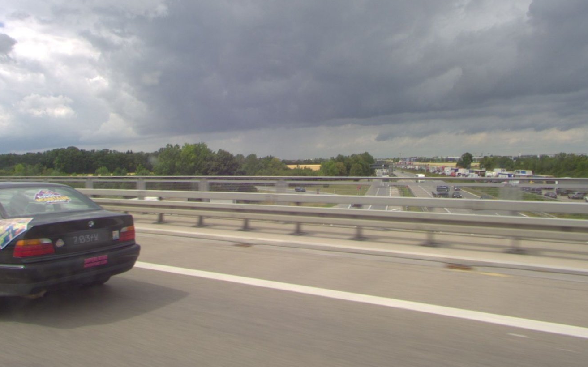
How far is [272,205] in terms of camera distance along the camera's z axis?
1087 centimetres

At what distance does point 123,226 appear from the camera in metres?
4.23

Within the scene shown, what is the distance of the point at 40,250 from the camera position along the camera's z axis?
3794 mm

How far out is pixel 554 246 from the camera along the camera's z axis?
8.04 m

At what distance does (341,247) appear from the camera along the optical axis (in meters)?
8.10

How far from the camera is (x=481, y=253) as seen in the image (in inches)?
297

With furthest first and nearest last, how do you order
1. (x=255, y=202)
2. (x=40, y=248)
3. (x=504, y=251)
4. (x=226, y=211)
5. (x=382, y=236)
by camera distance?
(x=255, y=202) → (x=226, y=211) → (x=382, y=236) → (x=504, y=251) → (x=40, y=248)

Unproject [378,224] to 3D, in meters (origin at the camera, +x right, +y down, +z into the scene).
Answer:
(1.53, 0.72, 8.29)

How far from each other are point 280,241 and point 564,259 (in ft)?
15.2

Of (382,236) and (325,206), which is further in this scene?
(325,206)

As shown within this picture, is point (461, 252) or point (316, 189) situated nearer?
point (461, 252)

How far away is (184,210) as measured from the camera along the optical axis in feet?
34.3

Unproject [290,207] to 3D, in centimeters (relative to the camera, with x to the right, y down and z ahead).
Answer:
(-8, 48, 910)

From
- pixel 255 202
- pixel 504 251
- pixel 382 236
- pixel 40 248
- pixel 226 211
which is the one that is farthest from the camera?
pixel 255 202

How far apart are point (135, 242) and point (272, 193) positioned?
6415 mm

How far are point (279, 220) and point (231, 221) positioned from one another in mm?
2327

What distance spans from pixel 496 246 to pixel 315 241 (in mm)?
3174

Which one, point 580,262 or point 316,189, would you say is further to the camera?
point 316,189

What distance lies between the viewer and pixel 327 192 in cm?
1012

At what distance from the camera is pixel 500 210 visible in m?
7.59

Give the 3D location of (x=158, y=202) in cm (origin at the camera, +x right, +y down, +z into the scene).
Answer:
(-341, 46, 1081)

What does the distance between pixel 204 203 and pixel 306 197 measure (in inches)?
99.7

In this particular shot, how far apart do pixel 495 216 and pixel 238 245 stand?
493cm
